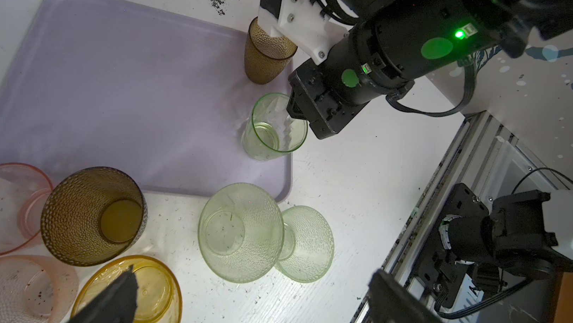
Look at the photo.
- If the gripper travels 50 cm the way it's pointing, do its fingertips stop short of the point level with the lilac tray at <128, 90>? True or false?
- false
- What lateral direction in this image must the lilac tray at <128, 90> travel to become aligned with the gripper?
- right
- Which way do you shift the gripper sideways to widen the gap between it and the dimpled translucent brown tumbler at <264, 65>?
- left
